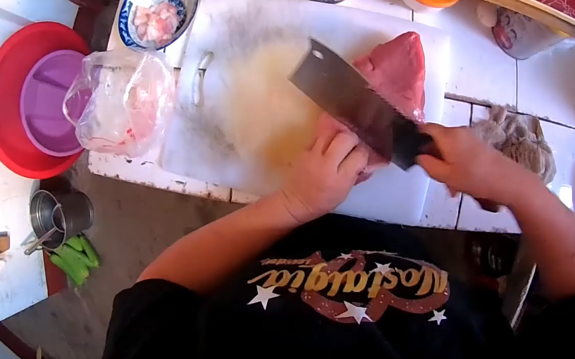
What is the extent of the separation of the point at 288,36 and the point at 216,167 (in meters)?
0.221

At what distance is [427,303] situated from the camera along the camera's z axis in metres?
0.228

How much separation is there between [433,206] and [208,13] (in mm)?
466

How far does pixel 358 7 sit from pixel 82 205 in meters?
1.644

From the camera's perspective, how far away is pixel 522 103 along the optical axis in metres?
0.409

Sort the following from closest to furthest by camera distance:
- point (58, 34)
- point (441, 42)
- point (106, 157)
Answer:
point (441, 42), point (106, 157), point (58, 34)

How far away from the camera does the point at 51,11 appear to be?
3.414ft

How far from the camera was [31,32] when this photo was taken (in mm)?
1029

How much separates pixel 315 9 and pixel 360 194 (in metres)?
0.284

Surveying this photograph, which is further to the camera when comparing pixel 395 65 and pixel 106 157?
pixel 106 157

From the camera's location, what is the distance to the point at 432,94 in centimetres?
42.2

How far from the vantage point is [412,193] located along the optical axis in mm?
423

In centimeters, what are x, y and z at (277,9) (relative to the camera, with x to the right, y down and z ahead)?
(-1.7, -25.7, 42.6)

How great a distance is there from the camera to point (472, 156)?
26.8 cm

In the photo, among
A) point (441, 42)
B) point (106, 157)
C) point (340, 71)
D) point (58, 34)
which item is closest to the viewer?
point (340, 71)

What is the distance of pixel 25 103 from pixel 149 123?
1190mm

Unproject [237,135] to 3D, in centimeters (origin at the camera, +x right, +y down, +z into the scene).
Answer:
(-7.2, -6.3, 44.4)

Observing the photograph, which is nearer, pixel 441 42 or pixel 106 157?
pixel 441 42

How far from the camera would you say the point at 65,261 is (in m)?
1.472

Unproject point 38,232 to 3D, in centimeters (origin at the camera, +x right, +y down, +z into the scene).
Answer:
(-141.8, 34.3, 136.0)

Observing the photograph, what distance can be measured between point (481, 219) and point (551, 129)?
214mm

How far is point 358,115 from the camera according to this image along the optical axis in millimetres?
380
